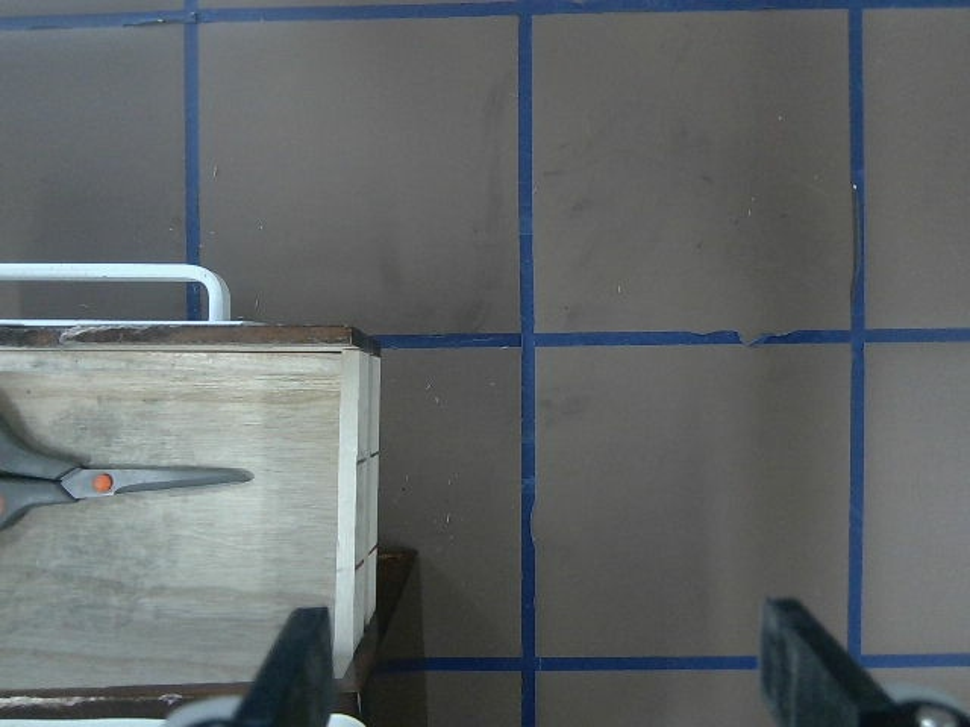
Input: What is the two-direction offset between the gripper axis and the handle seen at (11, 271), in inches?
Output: 10 inches to the left and 3 inches up
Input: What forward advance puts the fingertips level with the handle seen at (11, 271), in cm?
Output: approximately 21 centimetres
